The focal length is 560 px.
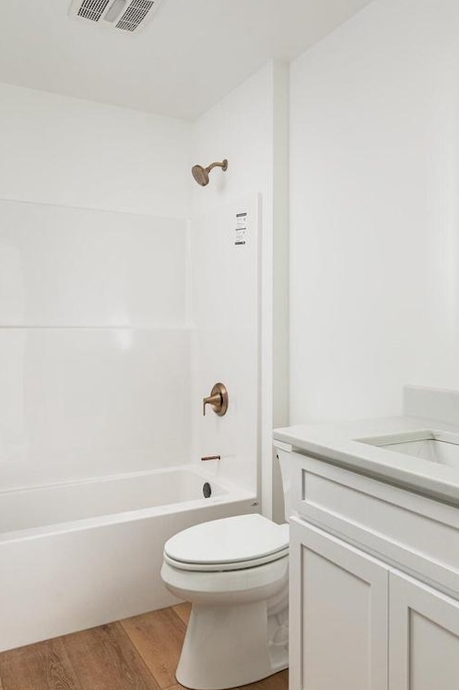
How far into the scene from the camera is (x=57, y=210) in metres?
3.01

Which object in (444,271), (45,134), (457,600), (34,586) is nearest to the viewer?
(457,600)

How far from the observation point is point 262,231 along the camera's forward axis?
2718 millimetres

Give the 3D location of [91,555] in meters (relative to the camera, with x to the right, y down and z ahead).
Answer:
(-0.58, 0.89, 2.43)

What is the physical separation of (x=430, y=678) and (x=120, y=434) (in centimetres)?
225

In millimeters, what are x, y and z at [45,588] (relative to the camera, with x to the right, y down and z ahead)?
(-747, 989, 2344)

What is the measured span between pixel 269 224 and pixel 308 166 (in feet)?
1.05

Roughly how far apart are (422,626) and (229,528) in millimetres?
1074

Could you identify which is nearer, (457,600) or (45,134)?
(457,600)

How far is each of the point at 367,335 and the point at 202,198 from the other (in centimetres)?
154

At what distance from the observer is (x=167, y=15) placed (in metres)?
2.23

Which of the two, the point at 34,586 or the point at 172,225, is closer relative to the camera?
the point at 34,586

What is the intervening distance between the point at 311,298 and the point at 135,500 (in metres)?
1.51

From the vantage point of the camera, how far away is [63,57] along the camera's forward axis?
2.58 m

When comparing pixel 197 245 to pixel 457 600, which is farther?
pixel 197 245

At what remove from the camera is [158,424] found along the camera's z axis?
3.30 meters

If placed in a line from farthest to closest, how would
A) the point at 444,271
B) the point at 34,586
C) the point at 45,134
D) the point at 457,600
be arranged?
the point at 45,134 → the point at 34,586 → the point at 444,271 → the point at 457,600

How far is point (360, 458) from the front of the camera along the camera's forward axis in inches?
52.6

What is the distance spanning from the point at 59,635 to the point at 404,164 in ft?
7.51

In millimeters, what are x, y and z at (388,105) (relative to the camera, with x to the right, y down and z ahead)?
(593, -894, 2059)

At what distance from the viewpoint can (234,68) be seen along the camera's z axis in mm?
2707

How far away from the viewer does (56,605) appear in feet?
7.75

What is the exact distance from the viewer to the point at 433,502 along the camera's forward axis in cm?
118
